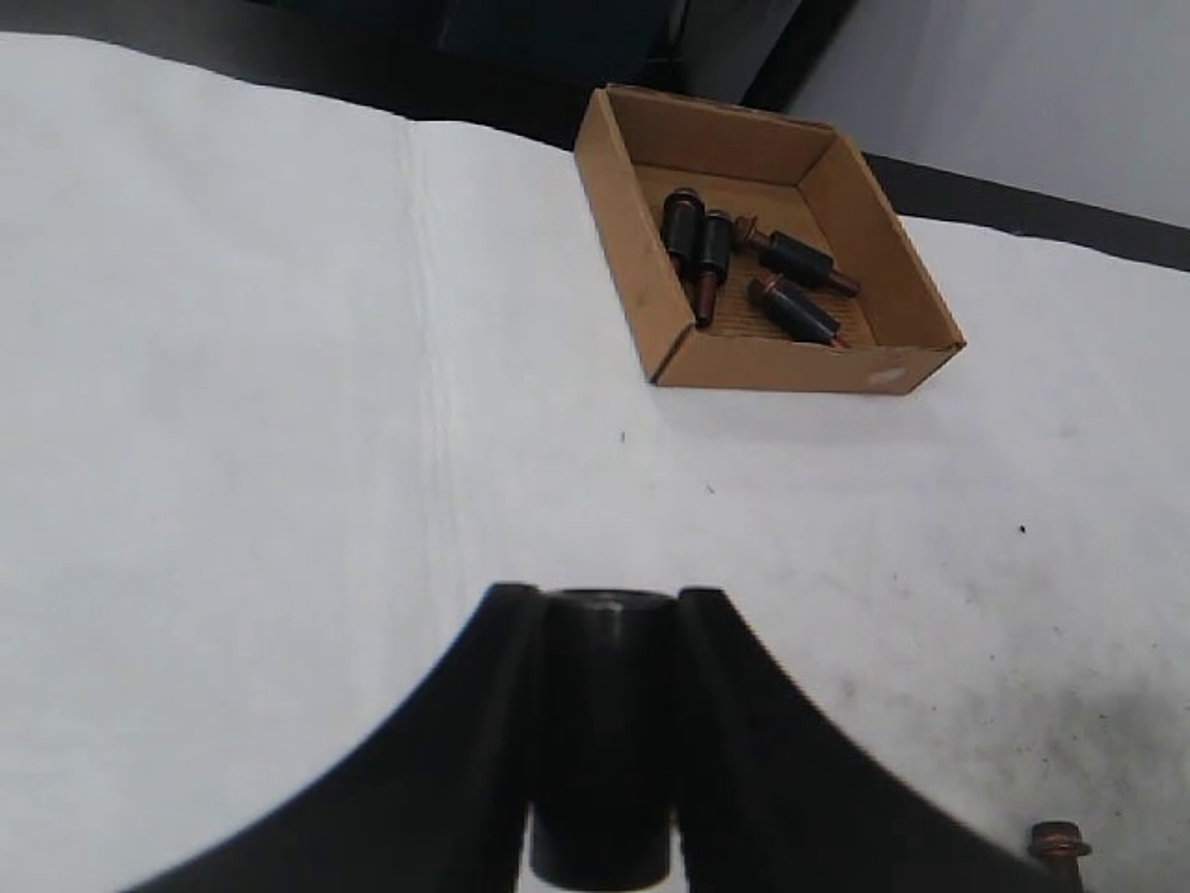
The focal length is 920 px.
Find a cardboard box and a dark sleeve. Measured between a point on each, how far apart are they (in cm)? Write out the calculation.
Cardboard box: pixel (781, 363), depth ~ 40.2 cm
Dark sleeve: pixel (599, 784), depth ~ 10.7 cm
Difference across the image ~ 10.2 cm
Depth difference = 40.2 - 10.7 = 29.5 cm
Straight-line distance = sqrt(difference across the image**2 + depth difference**2) = sqrt(10.2**2 + 29.5**2) = 31.2 cm
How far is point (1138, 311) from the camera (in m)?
0.60
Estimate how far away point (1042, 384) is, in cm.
51.1
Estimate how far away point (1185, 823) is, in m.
0.36
